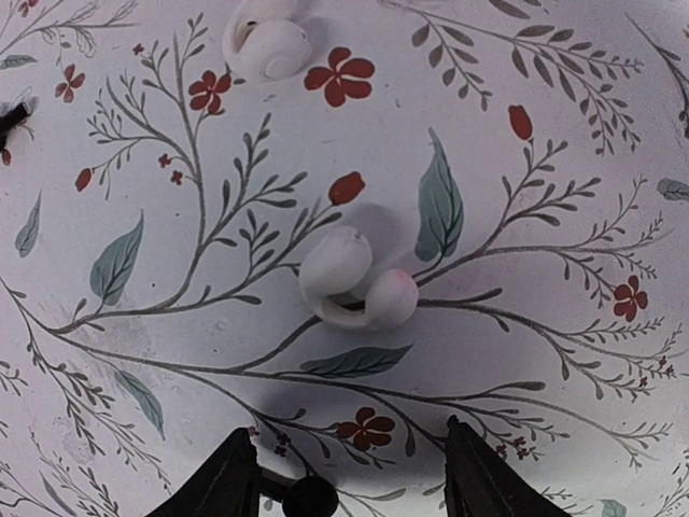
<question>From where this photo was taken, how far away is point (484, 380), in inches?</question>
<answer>3.6 in</answer>
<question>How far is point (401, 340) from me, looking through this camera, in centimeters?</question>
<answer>9.3 cm</answer>
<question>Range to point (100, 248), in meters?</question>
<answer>0.096 m</answer>
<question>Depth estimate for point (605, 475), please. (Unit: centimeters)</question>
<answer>9.4 cm</answer>
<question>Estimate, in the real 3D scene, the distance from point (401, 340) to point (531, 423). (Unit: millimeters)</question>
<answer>50 mm</answer>
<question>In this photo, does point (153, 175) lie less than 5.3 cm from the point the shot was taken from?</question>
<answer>No</answer>
